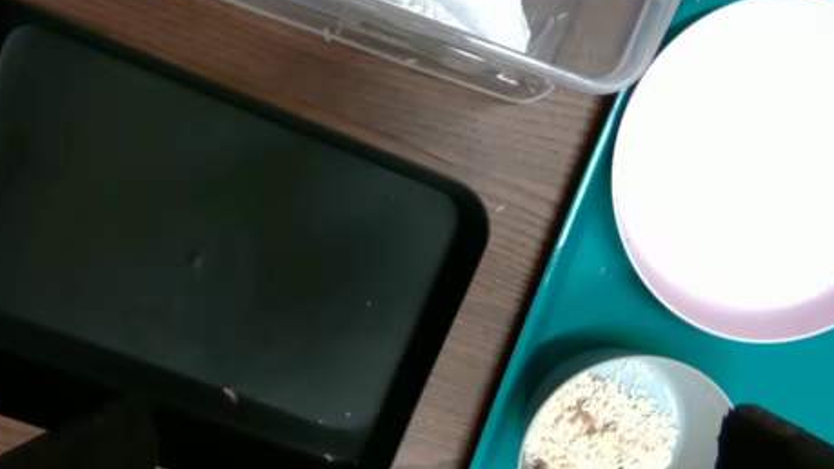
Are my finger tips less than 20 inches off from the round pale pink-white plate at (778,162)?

yes

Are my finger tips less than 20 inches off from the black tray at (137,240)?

yes

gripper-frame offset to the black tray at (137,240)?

left: 6.3 inches, down: 3.0 inches, forward: 8.0 inches

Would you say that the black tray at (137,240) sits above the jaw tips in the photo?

yes

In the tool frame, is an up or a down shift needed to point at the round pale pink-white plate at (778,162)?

down

